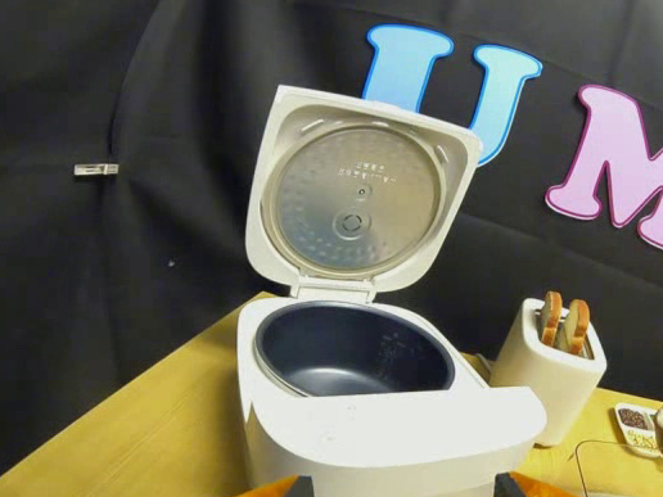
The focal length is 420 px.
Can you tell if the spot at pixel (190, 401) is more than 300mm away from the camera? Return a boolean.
True

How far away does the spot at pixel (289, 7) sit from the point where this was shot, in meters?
0.740m, roughly.

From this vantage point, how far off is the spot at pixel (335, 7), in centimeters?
Roughly 72.1cm from the viewpoint.

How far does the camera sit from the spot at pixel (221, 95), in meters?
Roughly 0.793m.

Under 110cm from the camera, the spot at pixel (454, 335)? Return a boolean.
True

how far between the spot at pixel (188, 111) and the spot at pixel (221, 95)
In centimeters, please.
The distance is about 8.3cm.

